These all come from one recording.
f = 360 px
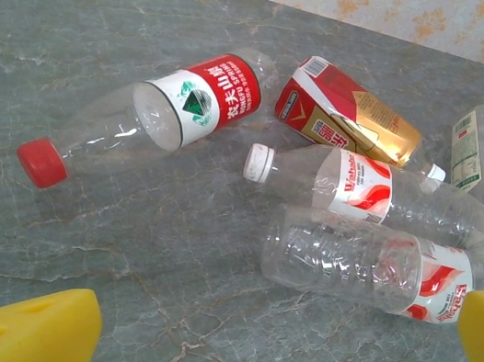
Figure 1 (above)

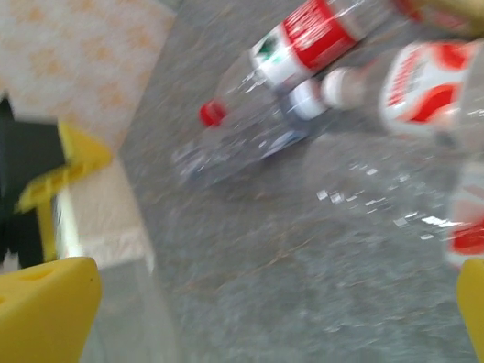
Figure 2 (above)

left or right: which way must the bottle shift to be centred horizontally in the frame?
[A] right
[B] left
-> [B]
